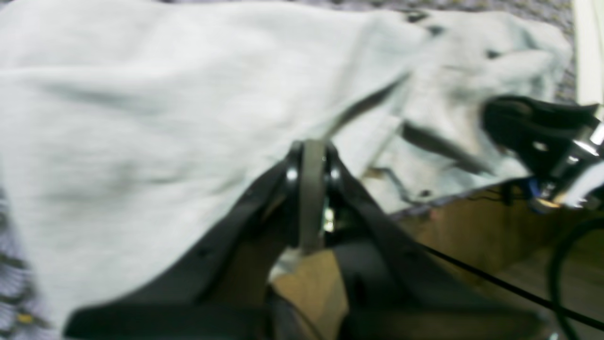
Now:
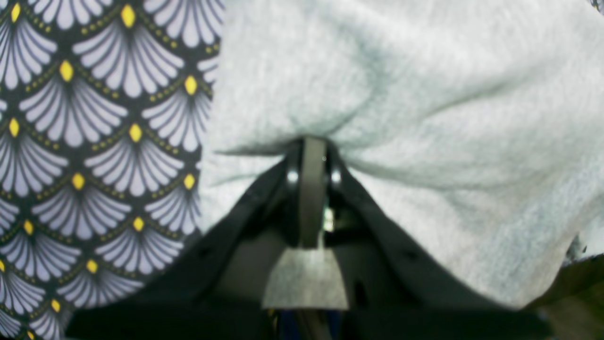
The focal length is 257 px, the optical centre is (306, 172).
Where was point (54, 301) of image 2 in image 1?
out of view
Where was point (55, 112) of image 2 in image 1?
out of view
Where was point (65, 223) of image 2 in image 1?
out of view
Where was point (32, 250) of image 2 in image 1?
out of view
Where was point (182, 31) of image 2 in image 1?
out of view
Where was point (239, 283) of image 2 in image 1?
on the gripper
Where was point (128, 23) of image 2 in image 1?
out of view
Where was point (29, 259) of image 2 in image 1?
out of view
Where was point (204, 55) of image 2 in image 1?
out of view
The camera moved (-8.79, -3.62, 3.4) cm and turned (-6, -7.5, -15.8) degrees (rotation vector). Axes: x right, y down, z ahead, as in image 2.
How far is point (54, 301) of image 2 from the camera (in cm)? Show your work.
Same point in image 1: out of view, so can't triangulate
Estimated depth ≈ 11.3 cm
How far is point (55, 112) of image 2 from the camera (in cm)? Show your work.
Same point in image 1: out of view, so can't triangulate
Estimated depth ≈ 9.1 cm
